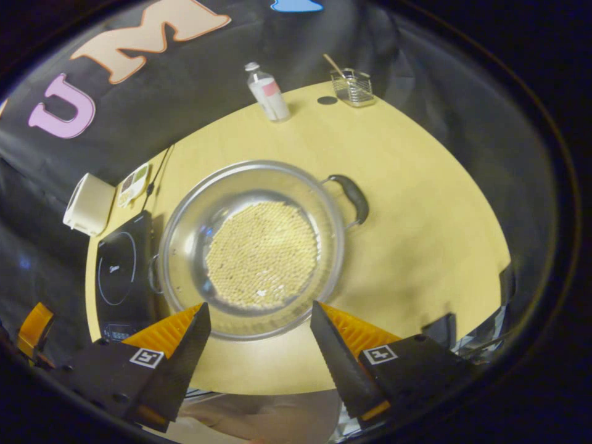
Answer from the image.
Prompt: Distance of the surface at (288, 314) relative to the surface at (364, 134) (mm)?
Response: 393 mm

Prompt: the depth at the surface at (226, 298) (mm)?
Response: 277 mm

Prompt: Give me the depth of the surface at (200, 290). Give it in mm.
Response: 278 mm

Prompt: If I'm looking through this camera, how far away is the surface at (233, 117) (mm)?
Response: 513 mm

